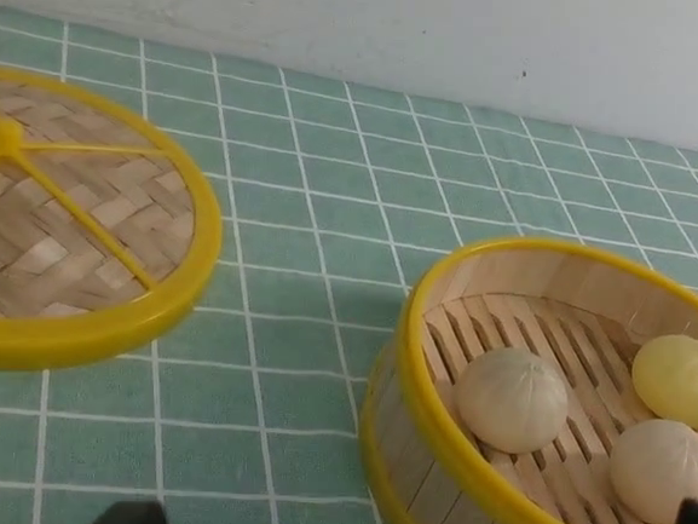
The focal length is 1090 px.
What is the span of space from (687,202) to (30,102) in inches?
19.55

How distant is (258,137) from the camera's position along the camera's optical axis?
69.8cm

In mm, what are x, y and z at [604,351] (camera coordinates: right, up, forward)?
(139, -49, 587)

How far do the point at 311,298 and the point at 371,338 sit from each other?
0.04 meters

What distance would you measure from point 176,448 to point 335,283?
6.39 inches

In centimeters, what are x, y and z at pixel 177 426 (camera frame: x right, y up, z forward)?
(-7.5, -7.2, 48.1)

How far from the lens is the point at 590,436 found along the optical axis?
52.5cm

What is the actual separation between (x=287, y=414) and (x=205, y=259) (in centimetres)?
9.0

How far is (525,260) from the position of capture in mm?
594

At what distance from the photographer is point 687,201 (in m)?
0.83

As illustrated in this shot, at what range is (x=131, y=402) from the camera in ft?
1.59

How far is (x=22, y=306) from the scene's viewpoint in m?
0.48

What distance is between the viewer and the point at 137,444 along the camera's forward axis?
0.47 meters

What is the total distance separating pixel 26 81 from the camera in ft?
1.98

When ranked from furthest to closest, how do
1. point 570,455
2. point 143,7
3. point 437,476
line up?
point 143,7 > point 570,455 > point 437,476

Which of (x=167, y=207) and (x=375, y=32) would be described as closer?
(x=167, y=207)

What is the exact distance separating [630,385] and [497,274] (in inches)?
3.61

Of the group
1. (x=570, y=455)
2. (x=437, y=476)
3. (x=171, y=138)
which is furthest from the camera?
(x=171, y=138)

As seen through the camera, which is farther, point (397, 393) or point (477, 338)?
point (477, 338)

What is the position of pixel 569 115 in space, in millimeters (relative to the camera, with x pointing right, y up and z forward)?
(175, 116, 867)

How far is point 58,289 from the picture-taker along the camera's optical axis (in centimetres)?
49.0

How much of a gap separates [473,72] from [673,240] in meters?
0.19

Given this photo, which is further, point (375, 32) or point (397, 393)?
point (375, 32)
